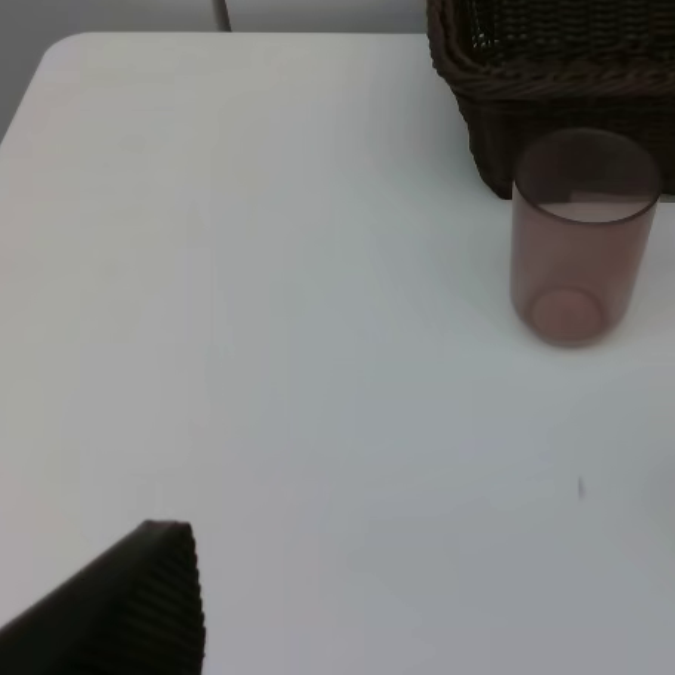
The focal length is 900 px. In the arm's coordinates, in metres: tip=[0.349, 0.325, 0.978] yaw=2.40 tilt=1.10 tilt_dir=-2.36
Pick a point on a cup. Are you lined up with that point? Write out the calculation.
Cup: at (582, 239)
Where the gripper would land if it went straight down: below the picture
Error right in the picture ≈ 0.065 m
Error up in the picture ≈ 0.230 m
Picture right, in the arm's axes = (cos(yaw), sin(yaw)) = (cos(2.40), sin(2.40)) = (-0.737, 0.675)
Picture up, in the arm's axes = (-sin(yaw), cos(yaw)) = (-0.675, -0.737)
Move = error right × picture right + error up × picture up = 0.065 × (-0.737, 0.675) + 0.230 × (-0.675, -0.737) = (-0.203, -0.126) m
Goal = tip + move = (0.349, 0.325) + (-0.203, -0.126) = (0.146, 0.199) m
Length of the move = √((-0.203)² + (-0.126)²) = 0.239 m
Lined up (within 0.02 m)? 0.239 ≥ 0.02, so no
